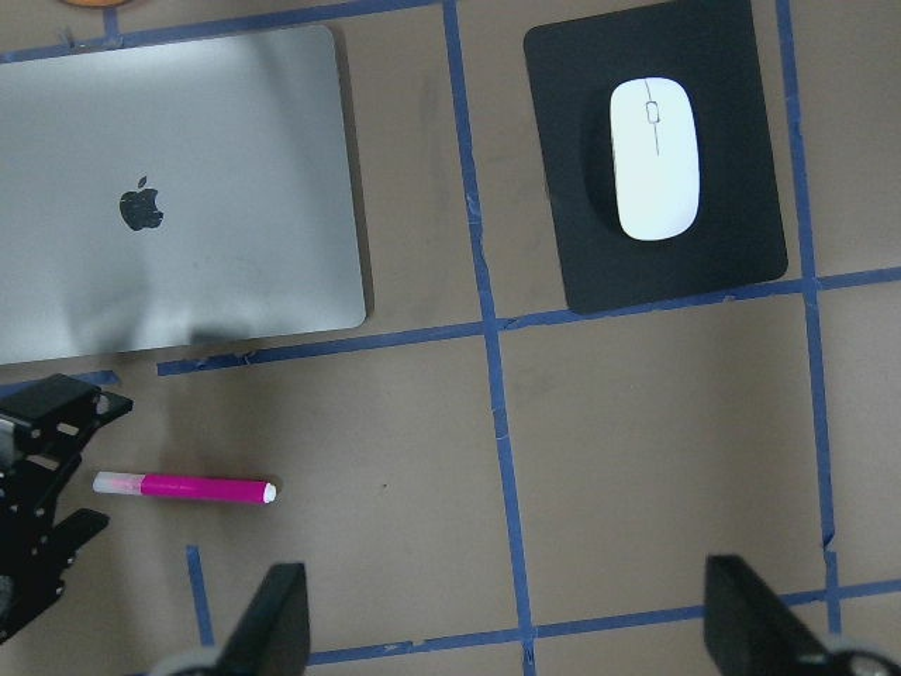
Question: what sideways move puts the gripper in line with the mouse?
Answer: Roughly 12 cm right for the mouse.

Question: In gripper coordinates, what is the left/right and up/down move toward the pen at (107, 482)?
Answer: The gripper should go 27 cm left and 9 cm down.

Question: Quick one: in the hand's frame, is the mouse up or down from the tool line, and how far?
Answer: Approximately 18 cm up.

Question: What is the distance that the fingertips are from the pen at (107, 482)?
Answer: Estimated at 43 cm.

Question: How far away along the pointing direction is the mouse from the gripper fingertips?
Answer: 31 cm along the approach axis.

